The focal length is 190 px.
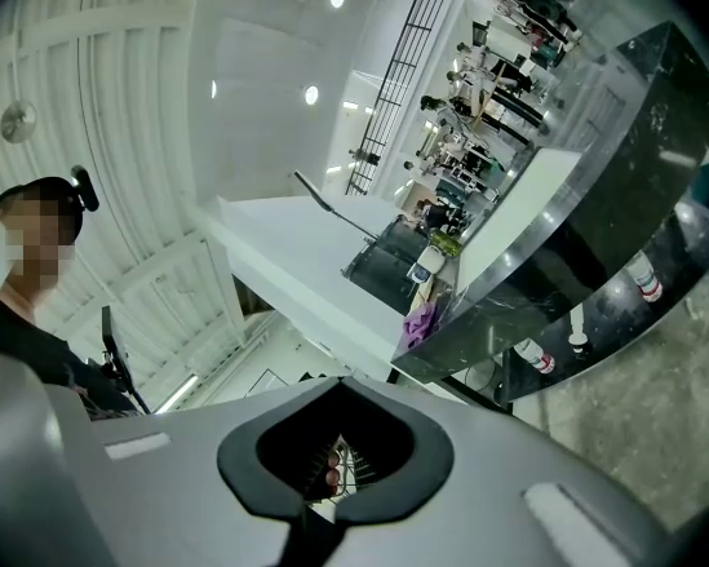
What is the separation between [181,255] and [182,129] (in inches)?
43.52

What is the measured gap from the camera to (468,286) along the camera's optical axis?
433 mm

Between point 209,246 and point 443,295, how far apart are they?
2.087 m

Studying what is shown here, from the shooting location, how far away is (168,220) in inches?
51.75

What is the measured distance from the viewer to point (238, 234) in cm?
122.2

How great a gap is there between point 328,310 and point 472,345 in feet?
2.815

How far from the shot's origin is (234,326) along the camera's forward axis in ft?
9.702

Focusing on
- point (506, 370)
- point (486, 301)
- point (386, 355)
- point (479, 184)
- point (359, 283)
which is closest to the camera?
point (486, 301)

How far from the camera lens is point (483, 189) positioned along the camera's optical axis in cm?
56.7

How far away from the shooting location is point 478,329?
38.0cm

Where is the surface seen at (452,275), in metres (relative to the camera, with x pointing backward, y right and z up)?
(-0.595, 0.313, 0.025)

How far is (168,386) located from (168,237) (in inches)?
93.41

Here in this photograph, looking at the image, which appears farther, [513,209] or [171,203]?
[171,203]

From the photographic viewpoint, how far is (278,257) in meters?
1.206

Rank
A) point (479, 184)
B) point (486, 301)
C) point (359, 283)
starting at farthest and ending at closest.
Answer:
point (359, 283) → point (479, 184) → point (486, 301)

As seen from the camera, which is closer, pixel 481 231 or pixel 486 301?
pixel 486 301

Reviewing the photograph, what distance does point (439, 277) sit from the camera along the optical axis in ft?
2.388

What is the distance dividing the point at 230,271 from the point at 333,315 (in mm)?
1798

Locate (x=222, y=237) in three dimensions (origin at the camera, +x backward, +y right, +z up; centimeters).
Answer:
(-129.6, -100.4, 36.0)

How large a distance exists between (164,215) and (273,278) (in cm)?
127.0

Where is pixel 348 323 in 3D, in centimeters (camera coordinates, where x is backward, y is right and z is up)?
(-114.2, -3.7, -23.7)

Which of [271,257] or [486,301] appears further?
[271,257]

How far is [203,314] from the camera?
2434 millimetres
